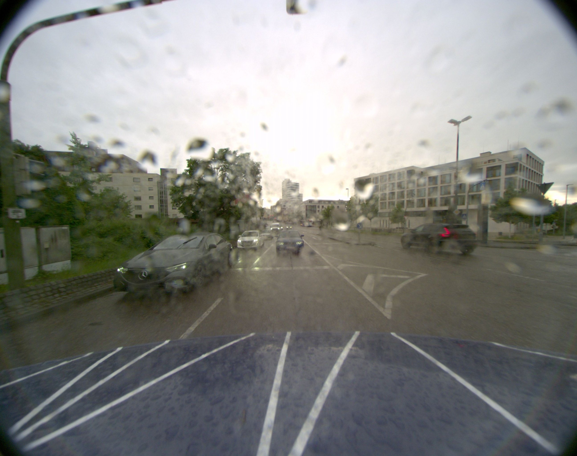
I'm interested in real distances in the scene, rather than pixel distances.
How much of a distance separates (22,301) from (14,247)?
1119 mm

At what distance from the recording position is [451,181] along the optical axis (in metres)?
57.7

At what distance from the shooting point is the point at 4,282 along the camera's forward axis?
4994 mm

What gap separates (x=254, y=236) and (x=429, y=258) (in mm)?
12322

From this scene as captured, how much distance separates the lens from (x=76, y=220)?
7.53 meters

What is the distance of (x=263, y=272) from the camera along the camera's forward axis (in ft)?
25.7

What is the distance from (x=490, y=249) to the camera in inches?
344

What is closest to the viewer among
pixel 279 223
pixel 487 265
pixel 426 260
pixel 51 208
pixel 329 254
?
pixel 51 208

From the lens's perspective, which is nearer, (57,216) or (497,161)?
(57,216)

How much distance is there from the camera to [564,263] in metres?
8.39

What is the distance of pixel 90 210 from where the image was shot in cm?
1201

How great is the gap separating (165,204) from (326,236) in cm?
5703

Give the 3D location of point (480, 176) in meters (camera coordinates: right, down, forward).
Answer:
(49.45, -13.94, 52.46)

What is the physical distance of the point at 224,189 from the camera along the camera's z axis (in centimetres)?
2163

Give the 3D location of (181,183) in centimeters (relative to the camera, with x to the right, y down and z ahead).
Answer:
(-1120, -481, 2095)

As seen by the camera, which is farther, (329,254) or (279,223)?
(279,223)

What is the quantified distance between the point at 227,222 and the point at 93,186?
477 inches

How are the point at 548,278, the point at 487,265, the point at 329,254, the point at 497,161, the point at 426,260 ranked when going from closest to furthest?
1. the point at 548,278
2. the point at 487,265
3. the point at 426,260
4. the point at 329,254
5. the point at 497,161

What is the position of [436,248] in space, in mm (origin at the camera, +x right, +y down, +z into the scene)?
(7508, 938, 10365)

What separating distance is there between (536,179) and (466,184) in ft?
84.3

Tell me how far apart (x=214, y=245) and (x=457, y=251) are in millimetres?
10473

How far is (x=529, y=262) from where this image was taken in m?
8.71

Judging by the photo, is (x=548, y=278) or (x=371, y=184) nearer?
(x=548, y=278)
